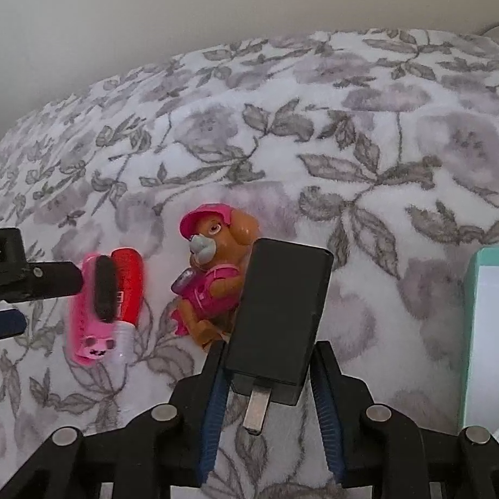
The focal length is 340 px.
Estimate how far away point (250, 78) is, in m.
0.301
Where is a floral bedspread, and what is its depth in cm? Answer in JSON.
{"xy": [401, 152], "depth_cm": 19.9}
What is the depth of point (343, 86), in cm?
25.2
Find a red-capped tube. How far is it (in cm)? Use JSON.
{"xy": [129, 262], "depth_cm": 20.2}
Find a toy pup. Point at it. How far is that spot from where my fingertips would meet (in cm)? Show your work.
Where the fingertips would meet: at (269, 354), depth: about 12.9 cm
Toy pup: at (220, 233), depth: about 17.2 cm
Ahead = object depth - fingertip depth = 17.2 - 12.9 = 4.3 cm
Right of the fingertips: about -2.5 cm
Down from the fingertips: about -5.1 cm
Straight-line distance = sqrt(ahead^2 + right^2 + down^2) = sqrt(4.3^2 + (-2.5)^2 + (-5.1)^2) = 7.1 cm
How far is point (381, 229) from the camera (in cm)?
17.2
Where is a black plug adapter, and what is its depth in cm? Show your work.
Location: (271, 343)
Edges: (234, 328), (313, 347)
Size in the image = sqrt((313 - 234)^2 + (347 - 328)^2) = 81 px
Actual size: about 2.5 cm
Distance = focal length * actual size / size in the image = 340 * 2.5 / 81 = 10.5 cm
